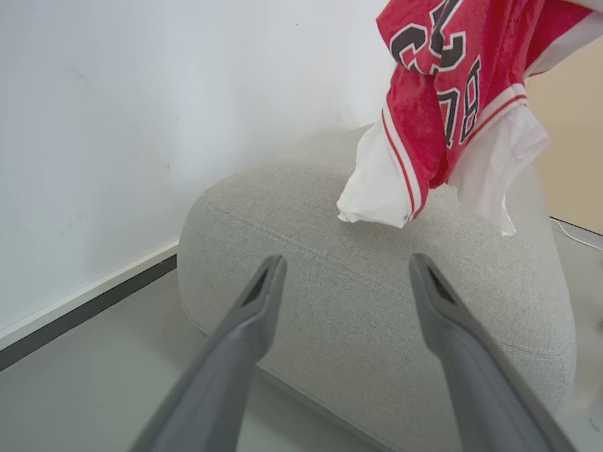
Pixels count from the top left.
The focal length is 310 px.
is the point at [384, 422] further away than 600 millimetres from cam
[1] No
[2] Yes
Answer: 1
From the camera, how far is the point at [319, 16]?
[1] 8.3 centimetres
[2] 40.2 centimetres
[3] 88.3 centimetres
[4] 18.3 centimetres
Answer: 3
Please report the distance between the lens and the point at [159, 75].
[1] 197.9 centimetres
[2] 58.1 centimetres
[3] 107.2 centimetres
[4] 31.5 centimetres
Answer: 2
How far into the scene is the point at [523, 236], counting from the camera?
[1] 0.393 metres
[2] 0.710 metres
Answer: 1
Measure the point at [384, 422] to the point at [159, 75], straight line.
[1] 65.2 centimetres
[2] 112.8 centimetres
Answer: 1
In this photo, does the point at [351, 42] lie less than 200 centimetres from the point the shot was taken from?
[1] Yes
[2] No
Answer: 1
